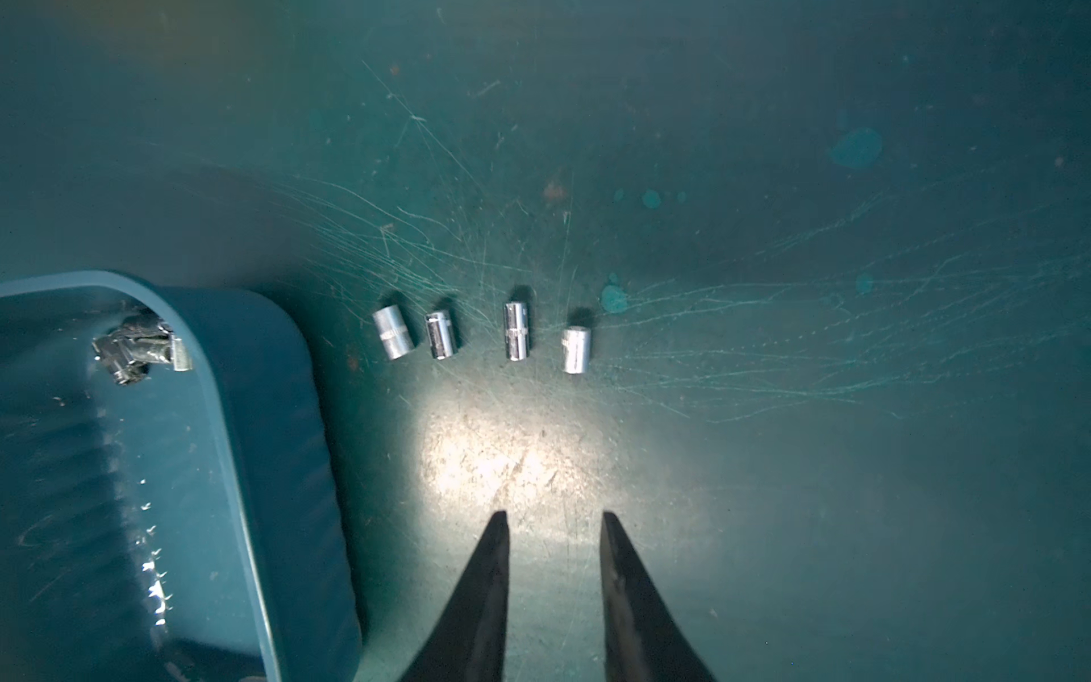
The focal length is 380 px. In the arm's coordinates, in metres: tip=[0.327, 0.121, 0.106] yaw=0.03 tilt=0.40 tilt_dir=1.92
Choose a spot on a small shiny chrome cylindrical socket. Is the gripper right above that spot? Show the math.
Small shiny chrome cylindrical socket: at (388, 318)
Going straight down, the gripper lands at: (570, 423)
Gap right in the picture: about -0.087 m
Gap up in the picture: about 0.048 m
Picture right, in the arm's axes = (cos(yaw), sin(yaw)) = (cos(0.03), sin(0.03)) = (1.000, 0.030)
Picture up, in the arm's axes = (-sin(yaw), cos(yaw)) = (-0.030, 1.000)
Move = gap right * picture right + gap up * picture up = -0.087 * (1.000, 0.030) + 0.048 * (-0.030, 1.000) = (-0.088, 0.045) m
Goal = tip + move = (0.327, 0.121) + (-0.088, 0.045) = (0.239, 0.166) m
Distance to move = sqrt((-0.088)^2 + 0.045^2) = 0.099 m
Lined up (within 0.02 m)? 0.099 >= 0.02, so no
